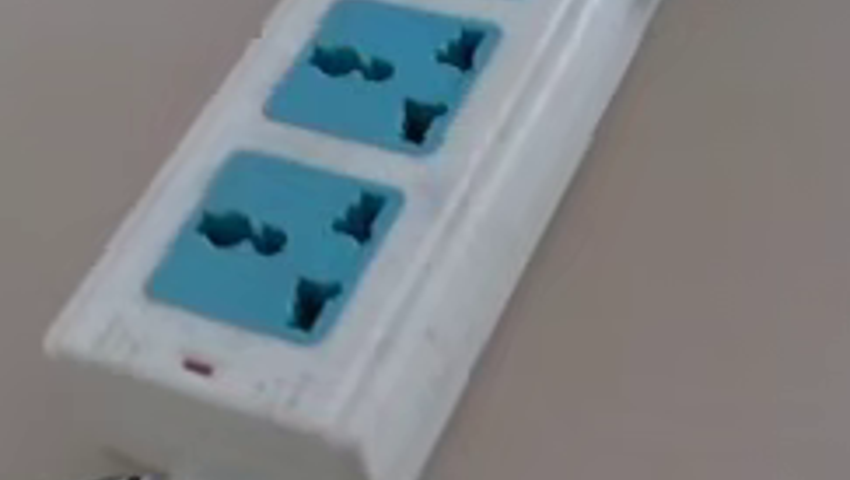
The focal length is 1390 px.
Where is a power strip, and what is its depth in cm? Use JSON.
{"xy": [278, 327], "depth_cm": 21.5}
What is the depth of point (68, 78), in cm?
29.5
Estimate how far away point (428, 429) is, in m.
0.231
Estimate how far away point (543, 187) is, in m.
0.252
